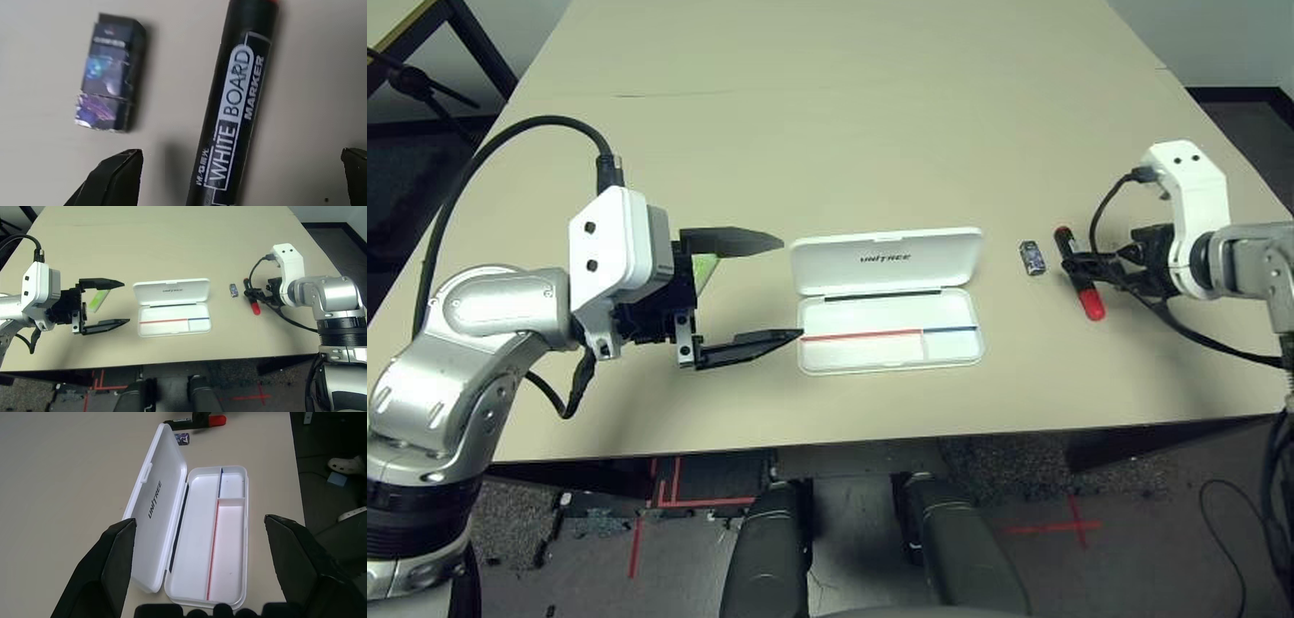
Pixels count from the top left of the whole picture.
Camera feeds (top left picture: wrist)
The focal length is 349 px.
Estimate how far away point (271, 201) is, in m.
0.13
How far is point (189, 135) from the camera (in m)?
0.14
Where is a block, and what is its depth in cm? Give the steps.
Location: (111, 73)
Edge pixels: (101, 129), (126, 17)
Size in the image = sqrt((126 - 101)^2 + (129 - 17)^2) = 115 px
Real size: about 4.2 cm
Depth = focal length * real size / size in the image = 349 * 4.2 / 115 = 12.7 cm
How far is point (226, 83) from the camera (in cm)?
12.0
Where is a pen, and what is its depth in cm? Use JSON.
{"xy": [230, 119], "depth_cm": 12.0}
